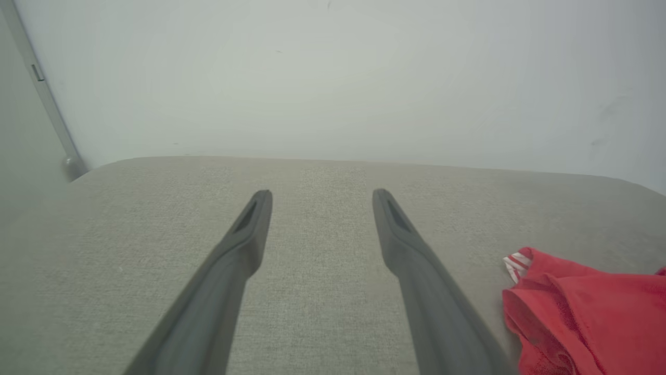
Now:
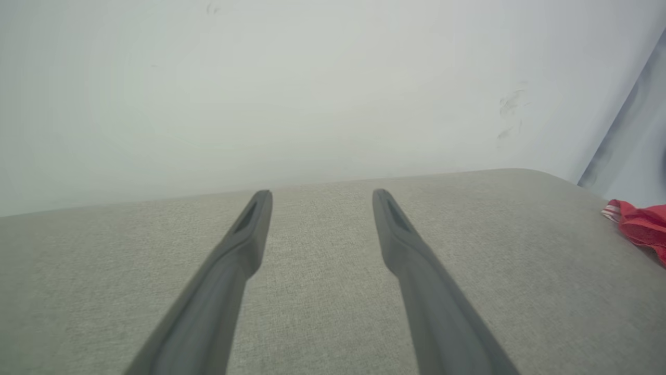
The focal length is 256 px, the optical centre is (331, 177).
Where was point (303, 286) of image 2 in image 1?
hidden
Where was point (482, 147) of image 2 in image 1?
[574, 151]
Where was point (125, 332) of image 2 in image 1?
[279, 234]
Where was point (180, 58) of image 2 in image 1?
[301, 46]
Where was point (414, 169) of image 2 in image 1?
[495, 164]
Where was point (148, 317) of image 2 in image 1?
[293, 228]
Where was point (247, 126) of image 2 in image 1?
[345, 108]
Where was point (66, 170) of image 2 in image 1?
[203, 130]
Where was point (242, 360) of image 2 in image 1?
[362, 264]
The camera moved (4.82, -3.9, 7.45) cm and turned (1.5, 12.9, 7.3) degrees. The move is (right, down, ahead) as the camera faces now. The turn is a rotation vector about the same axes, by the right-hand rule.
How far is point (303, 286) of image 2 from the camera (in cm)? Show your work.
In image 1: hidden, so can't triangulate
Estimated depth ≈ 23.6 cm
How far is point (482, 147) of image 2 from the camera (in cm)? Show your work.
In image 1: (574, 151)
Lens distortion: too large to triangulate
Estimated depth ≈ 71.8 cm
